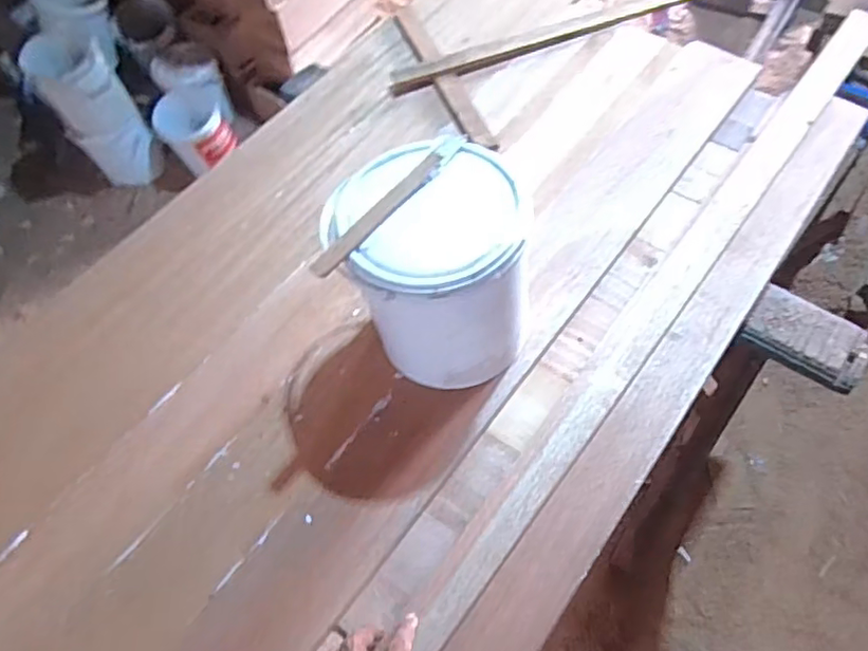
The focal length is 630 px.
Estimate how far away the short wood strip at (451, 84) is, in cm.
94.2
